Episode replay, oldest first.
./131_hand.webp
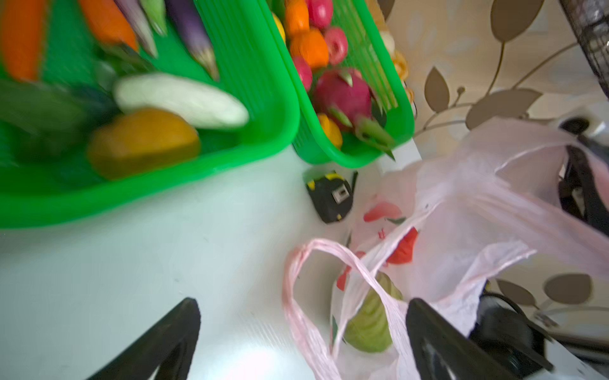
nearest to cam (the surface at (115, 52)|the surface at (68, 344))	the surface at (68, 344)
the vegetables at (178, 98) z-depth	0.213 metres
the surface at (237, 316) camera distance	0.243 metres
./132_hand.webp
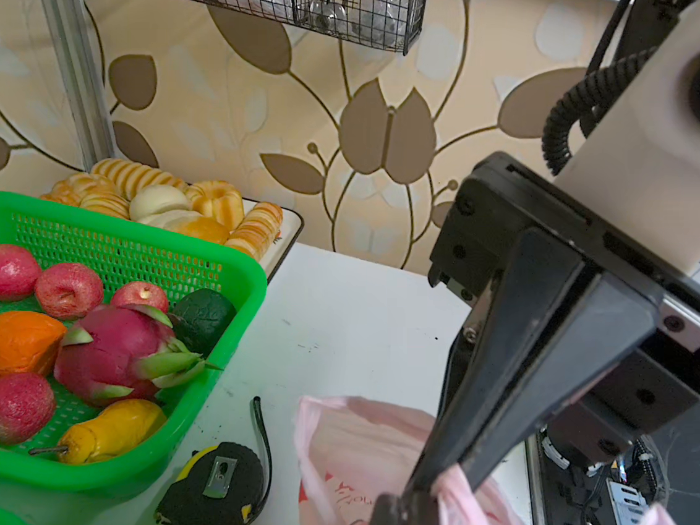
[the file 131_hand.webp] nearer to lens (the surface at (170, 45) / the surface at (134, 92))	the surface at (134, 92)
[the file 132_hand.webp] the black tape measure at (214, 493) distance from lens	0.351 metres
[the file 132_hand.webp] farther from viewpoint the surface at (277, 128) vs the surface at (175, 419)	the surface at (277, 128)
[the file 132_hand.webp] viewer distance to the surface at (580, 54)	0.508 metres
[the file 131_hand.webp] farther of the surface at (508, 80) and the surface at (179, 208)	the surface at (508, 80)
